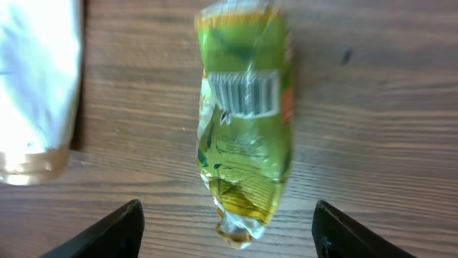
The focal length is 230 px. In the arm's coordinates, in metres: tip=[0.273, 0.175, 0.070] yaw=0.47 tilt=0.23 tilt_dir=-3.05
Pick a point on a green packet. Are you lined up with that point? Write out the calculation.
Green packet: pixel (244, 154)
Going straight down, the gripper lands at: (239, 174)
Gap right in the image ≈ 0.002 m
Gap up in the image ≈ 0.013 m
Image right, in the arm's axes = (cos(yaw), sin(yaw)) = (cos(0.47), sin(0.47)) = (0.892, 0.453)
Image up, in the arm's axes = (-sin(yaw), cos(yaw)) = (-0.453, 0.892)
Move = gap right · image right + gap up · image up = 0.002 · (0.892, 0.453) + 0.013 · (-0.453, 0.892) = (-0.004, 0.013) m
Goal = tip + move = (0.273, 0.175) + (-0.004, 0.013) = (0.269, 0.188) m
Length of the move = √((-0.004)² + 0.013²) = 0.014 m
Lined up (within 0.02 m)? 0.014 < 0.02, so yes
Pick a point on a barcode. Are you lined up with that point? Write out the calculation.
Barcode: pixel (247, 90)
Going straight down, the gripper lands at: (239, 174)
Gap right in the image ≈ 0.003 m
Gap up in the image ≈ 0.045 m
Image right, in the arm's axes = (cos(yaw), sin(yaw)) = (cos(0.47), sin(0.47)) = (0.892, 0.453)
Image up, in the arm's axes = (-sin(yaw), cos(yaw)) = (-0.453, 0.892)
Move = gap right · image right + gap up · image up = 0.003 · (0.892, 0.453) + 0.045 · (-0.453, 0.892) = (-0.018, 0.041) m
Goal = tip + move = (0.273, 0.175) + (-0.018, 0.041) = (0.255, 0.216) m
Length of the move = √((-0.018)² + 0.041²) = 0.045 m
Lined up (within 0.02 m)? 0.045 ≥ 0.02, so no
